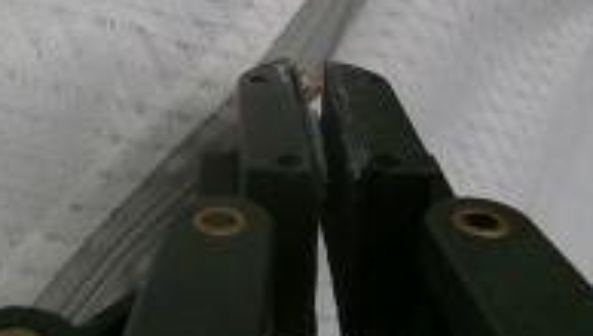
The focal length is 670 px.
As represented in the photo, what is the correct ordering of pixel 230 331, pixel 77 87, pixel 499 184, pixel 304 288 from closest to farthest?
pixel 230 331
pixel 304 288
pixel 77 87
pixel 499 184

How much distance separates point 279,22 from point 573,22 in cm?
10.7

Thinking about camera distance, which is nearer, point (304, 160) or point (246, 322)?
point (246, 322)

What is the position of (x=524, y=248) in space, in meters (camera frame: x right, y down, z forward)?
(0.023, 0.008, 0.071)

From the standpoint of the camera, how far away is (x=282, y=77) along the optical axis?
111 millimetres

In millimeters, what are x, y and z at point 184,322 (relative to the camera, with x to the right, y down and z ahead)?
(-10, 14, 59)

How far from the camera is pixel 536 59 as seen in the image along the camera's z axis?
0.20 metres

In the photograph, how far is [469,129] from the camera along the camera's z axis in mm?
175

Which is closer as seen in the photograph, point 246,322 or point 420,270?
point 246,322

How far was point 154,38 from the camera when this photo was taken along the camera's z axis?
12.3 cm

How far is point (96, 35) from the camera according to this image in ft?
0.41

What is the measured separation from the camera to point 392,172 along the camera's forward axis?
0.264 ft

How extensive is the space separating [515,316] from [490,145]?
0.12 meters

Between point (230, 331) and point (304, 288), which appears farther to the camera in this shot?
point (304, 288)

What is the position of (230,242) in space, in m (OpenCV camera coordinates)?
(-0.007, 0.008, 0.071)

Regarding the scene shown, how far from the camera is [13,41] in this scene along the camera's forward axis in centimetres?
11.5

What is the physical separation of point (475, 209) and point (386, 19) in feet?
0.34

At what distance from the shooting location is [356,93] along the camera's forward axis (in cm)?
10.1

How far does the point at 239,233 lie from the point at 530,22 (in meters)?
0.15

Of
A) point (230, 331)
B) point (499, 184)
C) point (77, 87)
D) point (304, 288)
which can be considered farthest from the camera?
point (499, 184)

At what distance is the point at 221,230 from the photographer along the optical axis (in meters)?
0.07

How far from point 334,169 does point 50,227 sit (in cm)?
4.4
